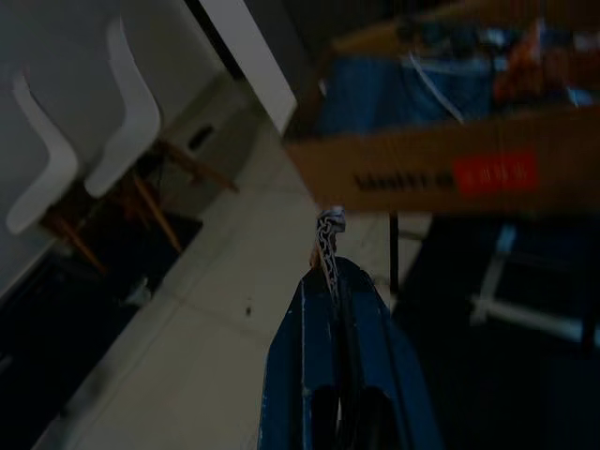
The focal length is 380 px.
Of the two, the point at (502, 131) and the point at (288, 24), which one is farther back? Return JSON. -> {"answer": "point at (288, 24)"}
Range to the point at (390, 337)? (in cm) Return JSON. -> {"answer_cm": 7.5}
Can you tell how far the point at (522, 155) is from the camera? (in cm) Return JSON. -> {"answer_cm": 37.1}
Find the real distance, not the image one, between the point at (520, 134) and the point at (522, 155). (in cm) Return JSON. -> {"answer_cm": 2.6}
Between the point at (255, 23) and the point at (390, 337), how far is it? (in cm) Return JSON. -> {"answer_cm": 100.9}
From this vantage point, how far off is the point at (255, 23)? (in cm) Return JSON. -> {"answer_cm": 93.6}
